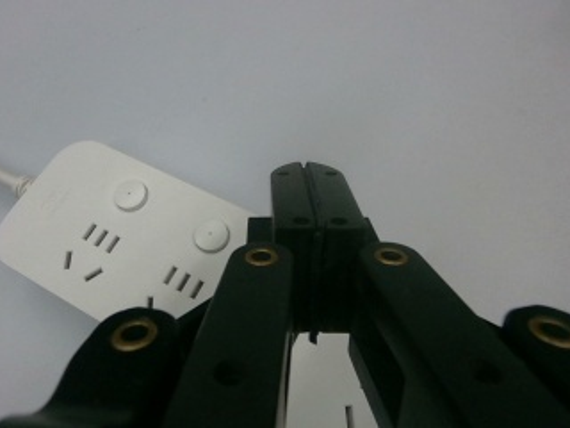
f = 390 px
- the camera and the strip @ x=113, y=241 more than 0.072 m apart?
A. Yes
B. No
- A
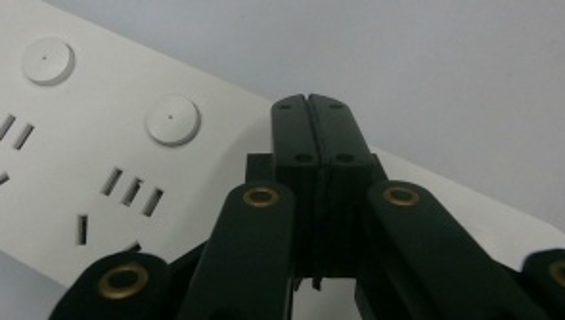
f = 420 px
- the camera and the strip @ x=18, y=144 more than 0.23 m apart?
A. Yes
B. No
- B
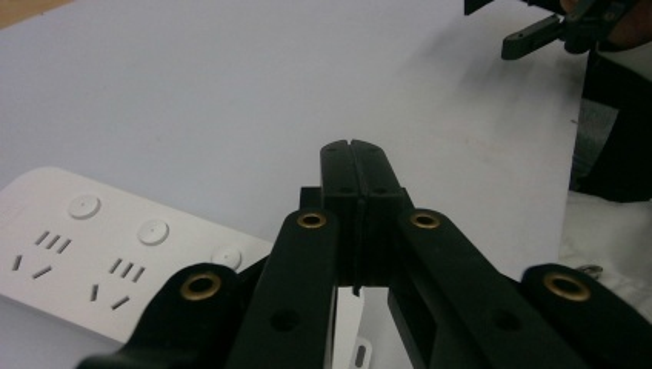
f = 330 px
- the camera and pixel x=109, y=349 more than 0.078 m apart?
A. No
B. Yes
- B
